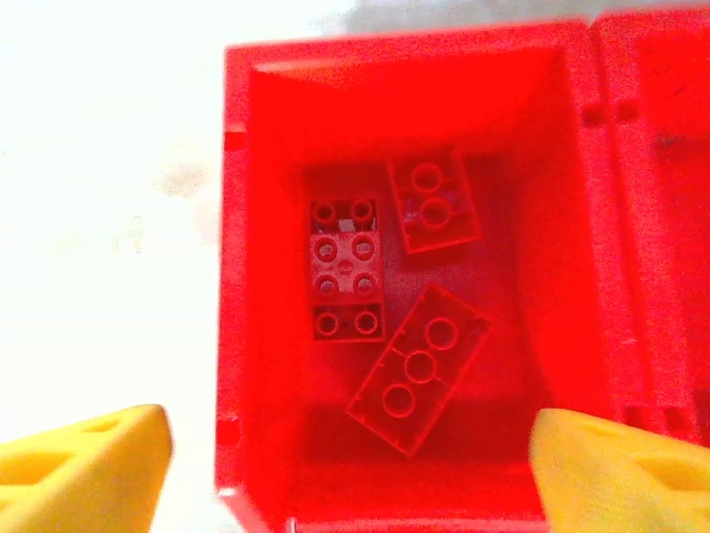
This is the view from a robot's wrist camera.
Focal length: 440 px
In this photo, of the spot at pixel column 622, row 317 and the spot at pixel column 184, row 253, the more distant one is the spot at pixel column 184, row 253.
From the lens, the spot at pixel column 308, row 278 is about 0.197 meters away.
Between the spot at pixel column 394, row 291 and the spot at pixel column 209, row 77, the lens is nearest to the spot at pixel column 394, row 291.
The segment joining the spot at pixel column 350, row 176 and the spot at pixel column 184, row 253 has a length of 0.091 meters.
The distance of the spot at pixel column 308, row 278 from the spot at pixel column 84, row 414 is about 0.129 meters.
The spot at pixel column 84, row 414 is at a depth of 0.210 meters.
The 3D distance between the spot at pixel column 394, row 291 and the spot at pixel column 209, row 77 comes to 0.153 meters.
The scene depth at the spot at pixel column 350, row 176 is 0.209 meters.
